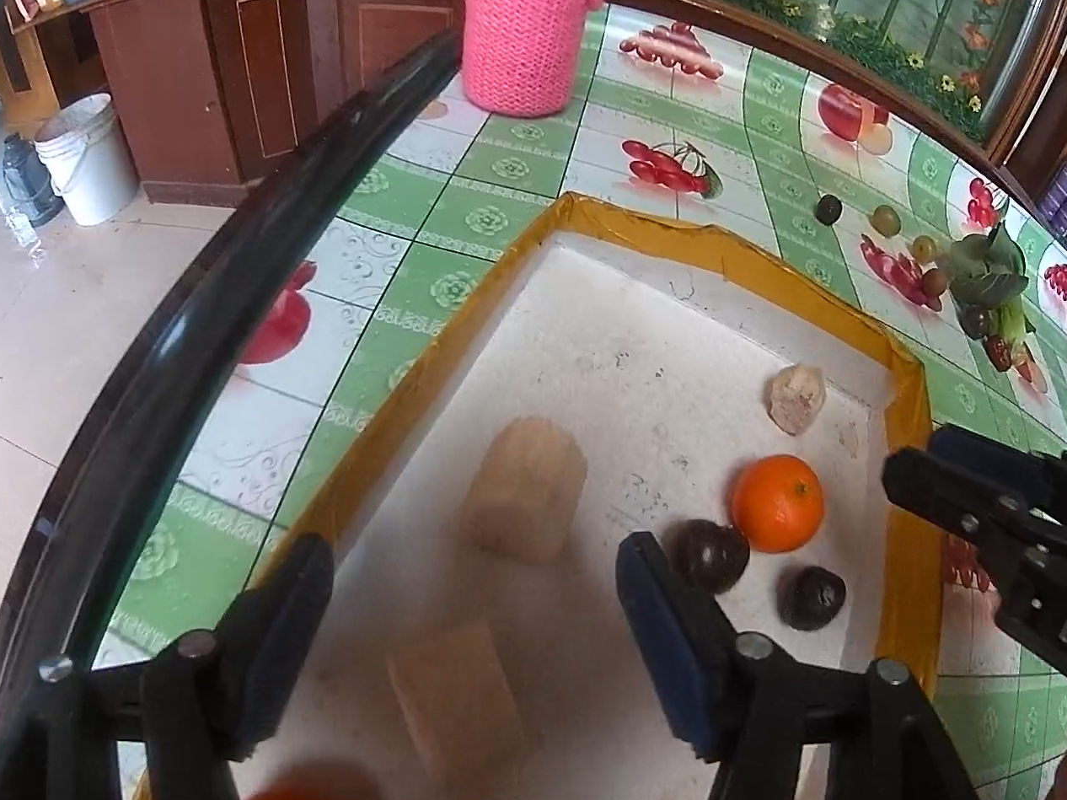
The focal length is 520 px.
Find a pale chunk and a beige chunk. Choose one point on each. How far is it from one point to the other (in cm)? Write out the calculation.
Pale chunk: pixel (796, 392), depth: about 17.8 cm
Beige chunk: pixel (524, 491), depth: about 13.9 cm
Difference across the image: about 11.9 cm
Depth difference = 17.8 - 13.9 = 3.9 cm
Total distance = sqrt(difference across the image^2 + depth difference^2) = sqrt(11.9^2 + 3.9^2) = 12.5 cm
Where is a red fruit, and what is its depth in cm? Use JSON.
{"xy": [839, 107], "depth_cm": 33.1}
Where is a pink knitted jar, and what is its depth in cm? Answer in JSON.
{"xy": [524, 27], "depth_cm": 24.3}
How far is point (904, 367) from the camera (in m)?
0.168
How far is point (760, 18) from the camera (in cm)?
74.0
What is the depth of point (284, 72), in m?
1.048
